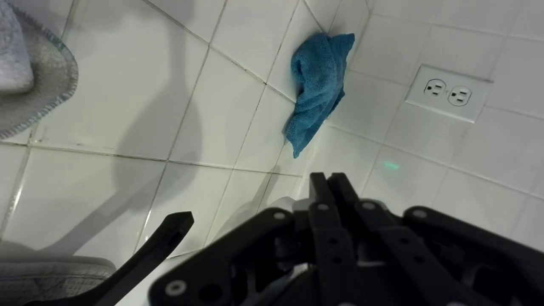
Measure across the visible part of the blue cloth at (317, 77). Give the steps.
Physical size ≈ 16.3 cm
Edge pixels: (305, 146), (325, 35)
Apparent size = √((325 − 305)² + (146 − 35)²) = 113 px
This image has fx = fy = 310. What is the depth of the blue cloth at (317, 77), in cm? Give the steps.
Depth = focal length × physical size / apparent size = 310 × 16.3 / 113 = 44.7 cm
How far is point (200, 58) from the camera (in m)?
0.283
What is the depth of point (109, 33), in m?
0.208
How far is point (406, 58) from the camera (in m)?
0.539
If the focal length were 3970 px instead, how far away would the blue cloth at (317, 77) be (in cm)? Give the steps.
Depth = focal length × physical size / apparent size = 3970 × 16.3 / 113 = 572.7 cm
